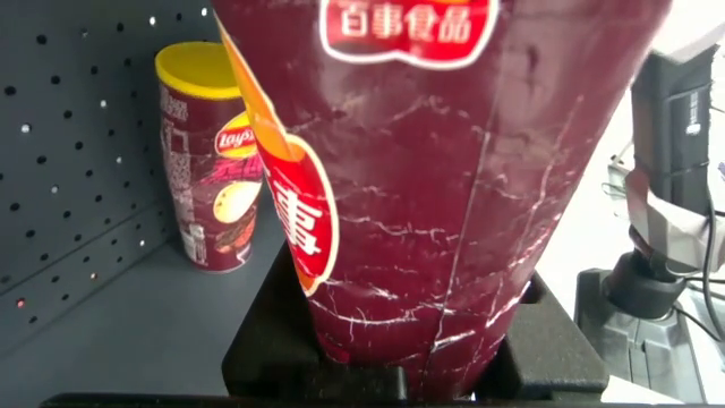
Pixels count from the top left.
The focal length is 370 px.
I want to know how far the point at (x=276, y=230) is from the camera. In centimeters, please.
About 41.0 centimeters from the camera.
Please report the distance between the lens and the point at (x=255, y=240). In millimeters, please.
Roughly 390 millimeters from the viewpoint.
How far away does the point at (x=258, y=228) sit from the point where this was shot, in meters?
The camera is 0.406 meters from the point at (x=258, y=228).
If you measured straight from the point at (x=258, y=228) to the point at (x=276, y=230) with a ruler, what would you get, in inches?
About 0.8 inches.
